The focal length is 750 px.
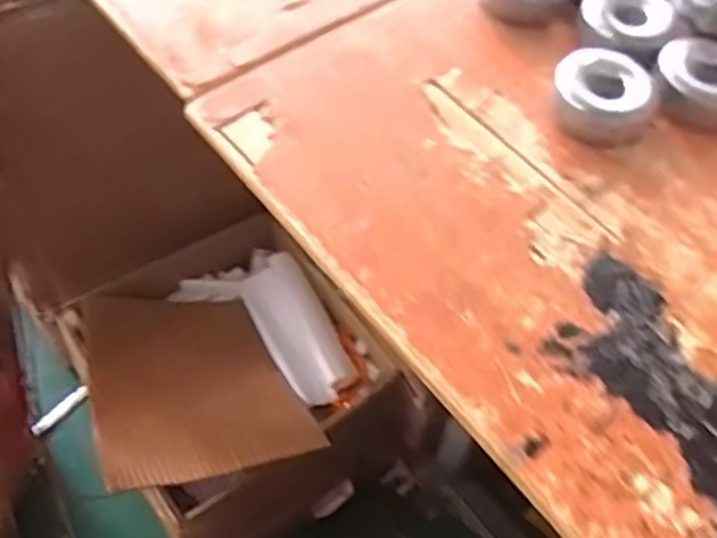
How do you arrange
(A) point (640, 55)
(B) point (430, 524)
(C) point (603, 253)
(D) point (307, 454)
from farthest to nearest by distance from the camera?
(B) point (430, 524) → (D) point (307, 454) → (A) point (640, 55) → (C) point (603, 253)

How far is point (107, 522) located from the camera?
3.603 ft

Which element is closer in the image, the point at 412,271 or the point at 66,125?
the point at 412,271

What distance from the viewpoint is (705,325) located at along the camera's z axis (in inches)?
18.64

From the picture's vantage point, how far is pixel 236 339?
944 millimetres

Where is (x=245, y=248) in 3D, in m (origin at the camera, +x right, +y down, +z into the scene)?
(-0.158, -0.029, 1.054)

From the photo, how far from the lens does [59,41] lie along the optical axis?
75.2 cm

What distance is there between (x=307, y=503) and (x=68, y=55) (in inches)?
24.92

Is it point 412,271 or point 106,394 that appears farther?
point 106,394

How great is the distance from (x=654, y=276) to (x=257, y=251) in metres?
0.652

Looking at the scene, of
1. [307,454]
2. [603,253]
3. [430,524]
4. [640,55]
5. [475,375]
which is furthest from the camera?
[430,524]

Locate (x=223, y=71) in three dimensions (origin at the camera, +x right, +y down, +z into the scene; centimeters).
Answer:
(-10.4, -15.3, 58.2)

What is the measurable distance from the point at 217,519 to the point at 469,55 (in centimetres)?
58.0

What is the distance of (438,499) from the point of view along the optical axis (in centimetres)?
116.0

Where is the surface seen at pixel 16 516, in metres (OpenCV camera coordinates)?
(-0.425, 0.308, 0.948)

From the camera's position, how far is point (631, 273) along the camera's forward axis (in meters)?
0.492

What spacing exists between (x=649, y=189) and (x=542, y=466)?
0.733ft

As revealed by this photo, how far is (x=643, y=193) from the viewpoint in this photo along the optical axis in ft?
1.727

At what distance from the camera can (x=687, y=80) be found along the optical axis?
1.837ft

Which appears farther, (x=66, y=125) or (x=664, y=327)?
(x=66, y=125)

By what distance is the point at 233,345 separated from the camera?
3.071ft

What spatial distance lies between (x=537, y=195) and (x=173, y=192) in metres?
0.565

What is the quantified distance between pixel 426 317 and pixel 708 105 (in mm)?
286
